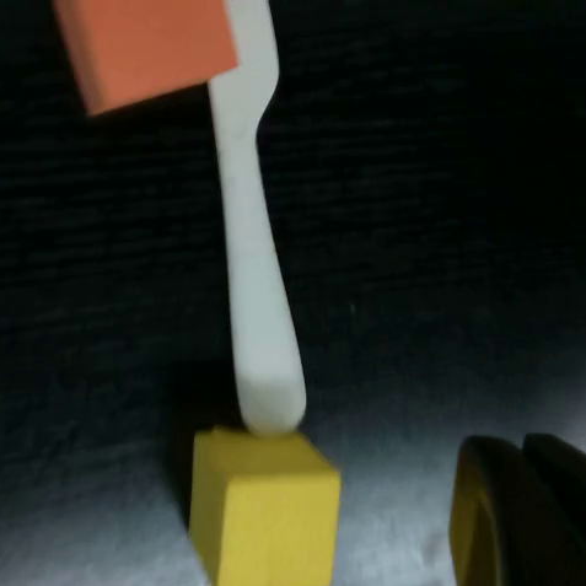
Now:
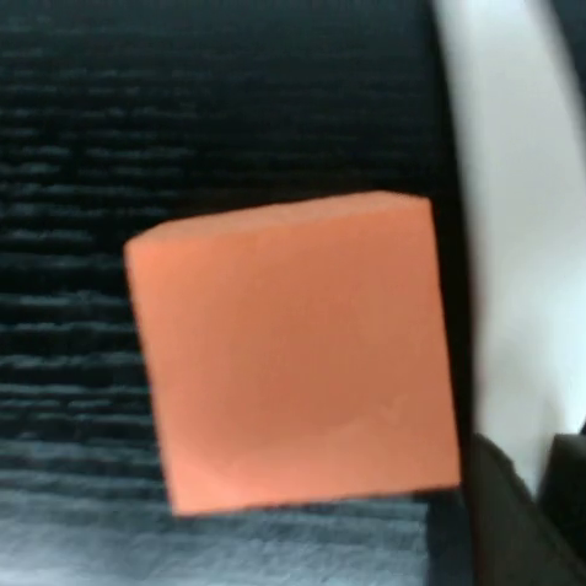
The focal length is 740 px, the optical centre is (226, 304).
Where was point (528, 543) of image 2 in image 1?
on the gripper
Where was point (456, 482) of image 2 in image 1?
on the gripper
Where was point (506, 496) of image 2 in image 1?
on the gripper
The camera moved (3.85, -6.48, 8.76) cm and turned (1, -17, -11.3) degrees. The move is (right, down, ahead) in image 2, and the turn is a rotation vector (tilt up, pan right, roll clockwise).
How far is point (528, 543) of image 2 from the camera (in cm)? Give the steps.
In image 1: it moves with the camera, so can't triangulate
Depth by eye ≈ 8.1 cm
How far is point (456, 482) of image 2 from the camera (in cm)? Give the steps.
In image 1: it moves with the camera, so can't triangulate
Depth by eye ≈ 9.5 cm
